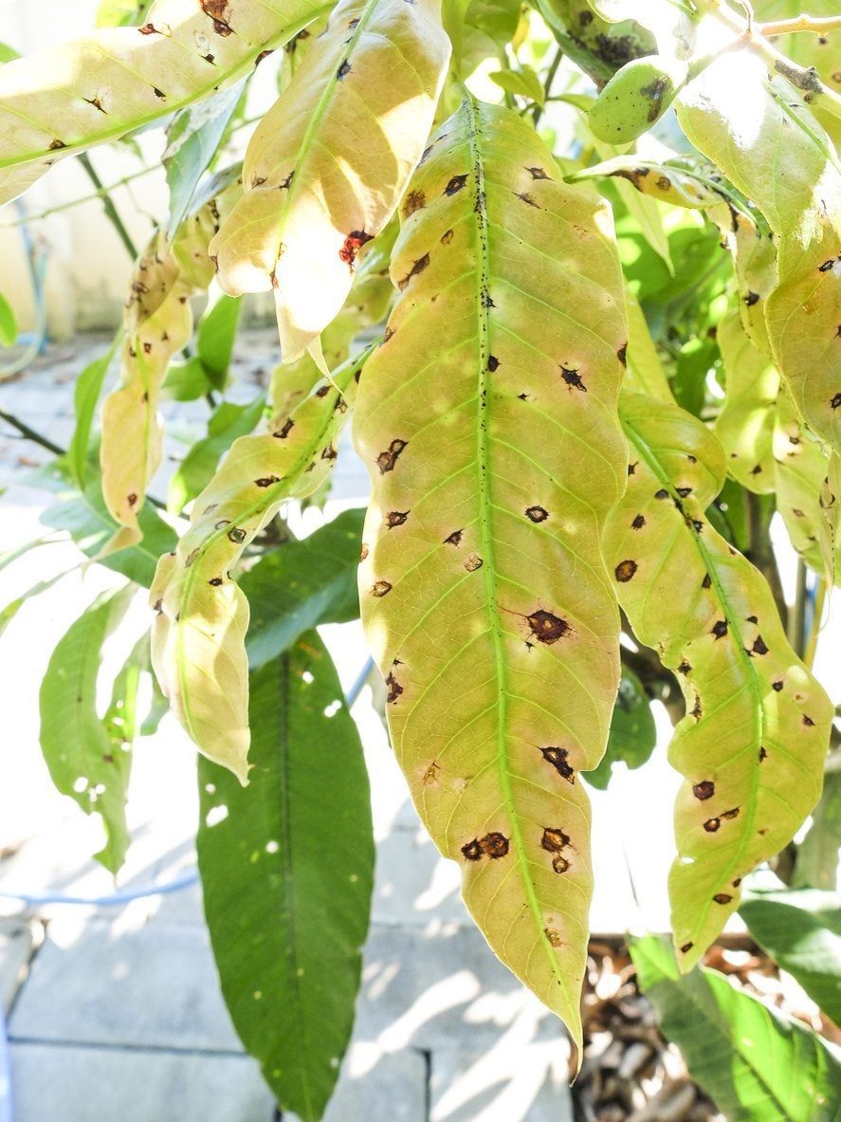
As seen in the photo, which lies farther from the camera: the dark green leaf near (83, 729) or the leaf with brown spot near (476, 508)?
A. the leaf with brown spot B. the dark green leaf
B. the dark green leaf
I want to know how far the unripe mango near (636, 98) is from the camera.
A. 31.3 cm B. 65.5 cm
A. 31.3 cm
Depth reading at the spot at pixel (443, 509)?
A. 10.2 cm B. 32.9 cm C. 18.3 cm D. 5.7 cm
B. 32.9 cm
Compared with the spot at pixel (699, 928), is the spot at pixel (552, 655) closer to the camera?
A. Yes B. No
A. Yes
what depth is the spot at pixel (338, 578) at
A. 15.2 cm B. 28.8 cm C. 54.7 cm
C. 54.7 cm
